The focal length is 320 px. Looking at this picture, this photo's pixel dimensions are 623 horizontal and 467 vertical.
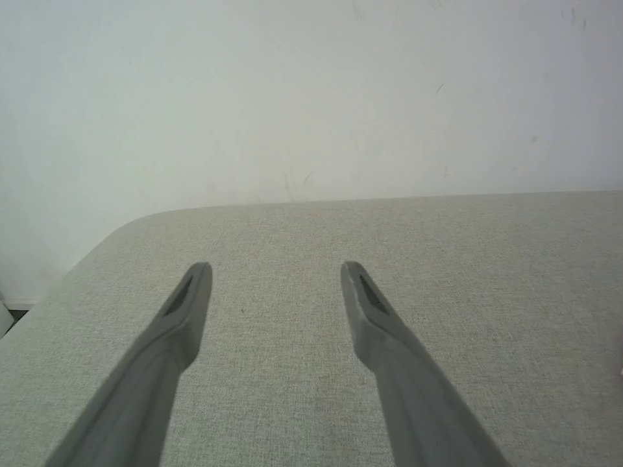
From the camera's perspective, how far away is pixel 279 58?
463 millimetres

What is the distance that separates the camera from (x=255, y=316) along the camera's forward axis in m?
0.26

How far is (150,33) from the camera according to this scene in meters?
0.44

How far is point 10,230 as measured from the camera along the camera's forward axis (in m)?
0.69

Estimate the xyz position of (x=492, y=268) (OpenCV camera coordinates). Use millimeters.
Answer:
(155, 30, 285)

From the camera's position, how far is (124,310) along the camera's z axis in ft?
0.92

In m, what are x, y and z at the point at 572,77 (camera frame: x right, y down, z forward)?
(0.376, -0.225, 0.462)

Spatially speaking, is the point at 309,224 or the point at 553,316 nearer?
the point at 553,316

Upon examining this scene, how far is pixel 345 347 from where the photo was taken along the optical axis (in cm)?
22.5

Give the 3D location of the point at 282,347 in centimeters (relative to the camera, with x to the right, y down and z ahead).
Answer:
(-2.1, 8.1, 22.8)

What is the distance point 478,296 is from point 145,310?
280mm

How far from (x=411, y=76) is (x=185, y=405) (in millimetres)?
492

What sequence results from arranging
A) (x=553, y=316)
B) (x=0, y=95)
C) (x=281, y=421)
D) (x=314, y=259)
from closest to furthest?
(x=281, y=421) < (x=553, y=316) < (x=314, y=259) < (x=0, y=95)

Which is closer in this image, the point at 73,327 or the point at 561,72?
the point at 73,327

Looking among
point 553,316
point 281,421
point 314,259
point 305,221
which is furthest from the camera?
point 305,221

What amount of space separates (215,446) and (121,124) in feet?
1.81

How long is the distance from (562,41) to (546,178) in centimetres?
21.5

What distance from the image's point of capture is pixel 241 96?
500 mm

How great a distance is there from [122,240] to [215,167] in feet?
0.72

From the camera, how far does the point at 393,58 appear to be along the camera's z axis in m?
0.46

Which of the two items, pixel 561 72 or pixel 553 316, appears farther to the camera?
pixel 561 72

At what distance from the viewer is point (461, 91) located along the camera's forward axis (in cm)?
48.2

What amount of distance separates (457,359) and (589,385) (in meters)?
0.07
